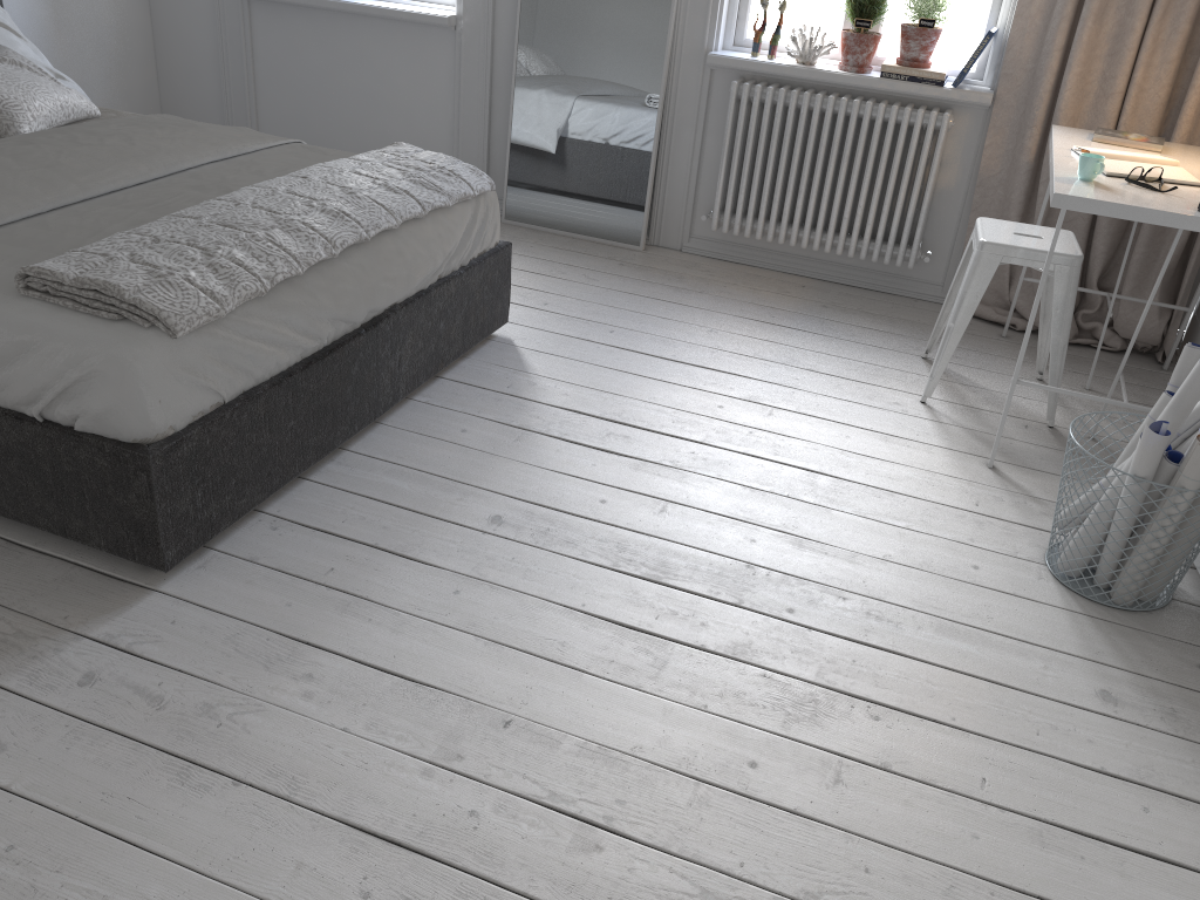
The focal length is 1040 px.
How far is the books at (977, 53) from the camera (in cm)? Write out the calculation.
Edges: (994, 27), (953, 88)
Actual size ≈ 26.9 cm
Size in pixels = √((994 - 953)² + (88 - 27)²) = 73 px
Distance = focal length · actual size / size in pixels = 1040 · 26.9 / 73 = 383.2 cm
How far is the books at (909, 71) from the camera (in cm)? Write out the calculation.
Edges: (880, 68), (945, 80)
Actual size ≈ 24.6 cm
Size in pixels = √((945 - 880)² + (80 - 68)²) = 66 px
Distance = focal length · actual size / size in pixels = 1040 · 24.6 / 66 = 387.6 cm
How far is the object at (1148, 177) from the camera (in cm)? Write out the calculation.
Edges: (1125, 178), (1176, 185)
Actual size ≈ 13.9 cm
Size in pixels = √((1176 - 1125)² + (185 - 178)²) = 51 px
Distance = focal length · actual size / size in pixels = 1040 · 13.9 / 51 = 283.5 cm
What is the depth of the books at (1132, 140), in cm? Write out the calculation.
Edges: (1093, 133), (1163, 145)
Actual size ≈ 22.9 cm
Size in pixels = √((1163 - 1093)² + (145 - 133)²) = 71 px
Distance = focal length · actual size / size in pixels = 1040 · 22.9 / 71 = 335.4 cm
